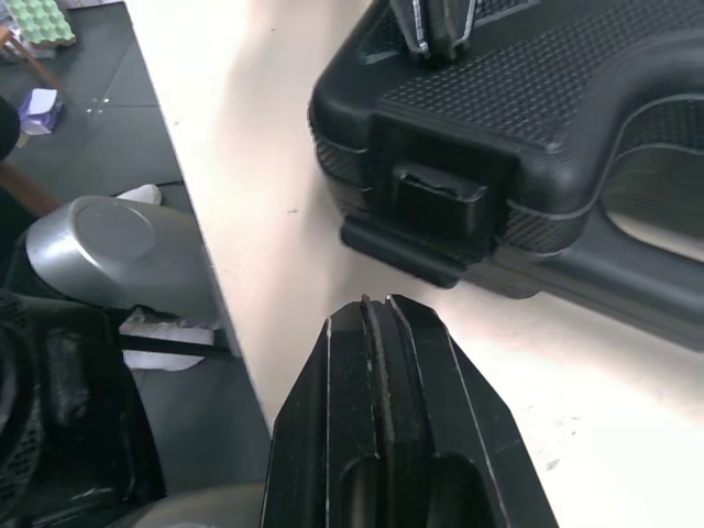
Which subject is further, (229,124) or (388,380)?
(229,124)

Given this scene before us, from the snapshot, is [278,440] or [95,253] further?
[95,253]

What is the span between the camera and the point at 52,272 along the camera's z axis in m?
0.294

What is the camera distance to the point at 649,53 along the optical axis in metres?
0.085

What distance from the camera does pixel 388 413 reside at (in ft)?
0.199

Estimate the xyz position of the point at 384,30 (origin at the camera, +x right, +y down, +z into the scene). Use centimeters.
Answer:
(0.7, -5.8, 10.5)

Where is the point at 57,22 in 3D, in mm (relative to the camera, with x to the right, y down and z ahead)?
(-884, -728, 1274)

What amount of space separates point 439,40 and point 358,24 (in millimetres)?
30

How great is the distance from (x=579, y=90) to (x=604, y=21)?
0.064ft

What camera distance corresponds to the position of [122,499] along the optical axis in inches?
9.20

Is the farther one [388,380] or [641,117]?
[641,117]

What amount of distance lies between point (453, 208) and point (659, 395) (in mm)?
68

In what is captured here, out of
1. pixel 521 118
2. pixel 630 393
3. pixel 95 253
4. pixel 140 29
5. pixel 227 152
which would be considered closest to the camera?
pixel 521 118

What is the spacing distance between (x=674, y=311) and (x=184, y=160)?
0.170 m

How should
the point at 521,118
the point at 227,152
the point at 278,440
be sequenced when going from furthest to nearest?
the point at 227,152 > the point at 521,118 > the point at 278,440

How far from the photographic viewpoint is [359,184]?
11.0 cm

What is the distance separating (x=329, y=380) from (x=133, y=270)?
29.6cm

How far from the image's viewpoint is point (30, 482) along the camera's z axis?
0.192 m

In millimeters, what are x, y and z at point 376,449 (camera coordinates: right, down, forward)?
(3, 24, 56)

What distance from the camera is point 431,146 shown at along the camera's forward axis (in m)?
0.091

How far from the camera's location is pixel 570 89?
8.5cm

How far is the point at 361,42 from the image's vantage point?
0.344ft

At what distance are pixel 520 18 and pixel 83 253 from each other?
0.302 metres
